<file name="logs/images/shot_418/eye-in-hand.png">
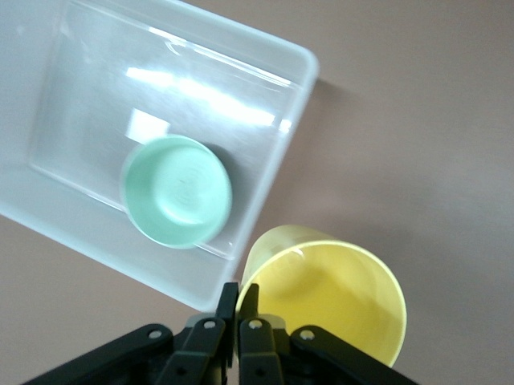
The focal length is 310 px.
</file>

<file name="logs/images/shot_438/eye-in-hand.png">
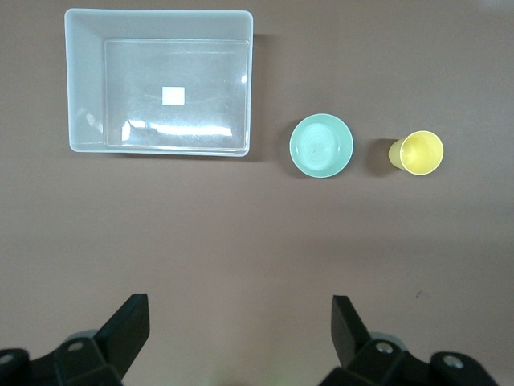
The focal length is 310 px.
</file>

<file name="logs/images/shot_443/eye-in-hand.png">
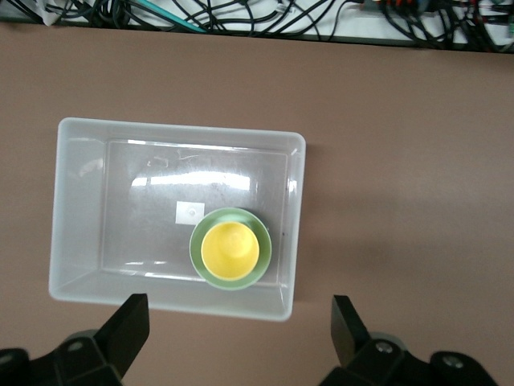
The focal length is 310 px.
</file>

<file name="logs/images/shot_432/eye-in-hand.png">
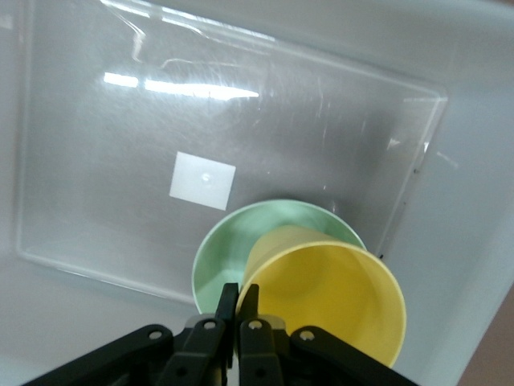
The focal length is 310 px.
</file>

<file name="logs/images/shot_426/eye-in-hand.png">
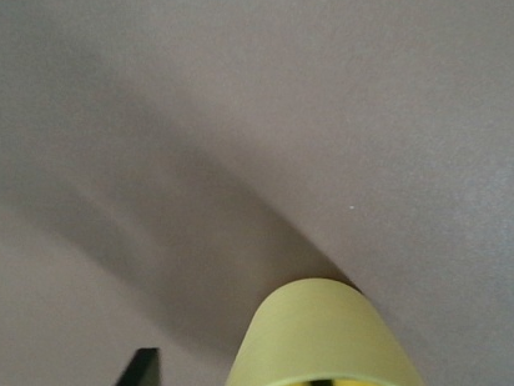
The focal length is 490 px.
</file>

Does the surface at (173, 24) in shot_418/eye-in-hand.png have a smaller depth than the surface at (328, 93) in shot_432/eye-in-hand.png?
nope

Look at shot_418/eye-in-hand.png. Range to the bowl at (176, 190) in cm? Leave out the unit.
37.7

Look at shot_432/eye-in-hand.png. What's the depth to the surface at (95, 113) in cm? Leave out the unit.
23.0

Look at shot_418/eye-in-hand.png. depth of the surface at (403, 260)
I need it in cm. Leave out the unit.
34.9

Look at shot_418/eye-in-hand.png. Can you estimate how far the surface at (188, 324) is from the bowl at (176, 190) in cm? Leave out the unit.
26.7

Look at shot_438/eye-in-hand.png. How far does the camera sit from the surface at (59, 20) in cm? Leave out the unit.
62.1

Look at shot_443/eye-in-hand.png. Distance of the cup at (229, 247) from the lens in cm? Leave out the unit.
43.7

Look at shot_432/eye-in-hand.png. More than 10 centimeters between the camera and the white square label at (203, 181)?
yep

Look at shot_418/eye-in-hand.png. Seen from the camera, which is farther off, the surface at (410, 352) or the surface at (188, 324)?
surface at (410, 352)

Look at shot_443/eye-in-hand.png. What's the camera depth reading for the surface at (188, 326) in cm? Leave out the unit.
50.6

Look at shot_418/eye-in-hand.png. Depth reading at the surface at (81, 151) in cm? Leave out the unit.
38.8

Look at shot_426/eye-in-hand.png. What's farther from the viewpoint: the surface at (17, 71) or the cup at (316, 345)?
surface at (17, 71)

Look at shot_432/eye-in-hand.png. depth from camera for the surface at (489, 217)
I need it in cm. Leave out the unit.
23.8

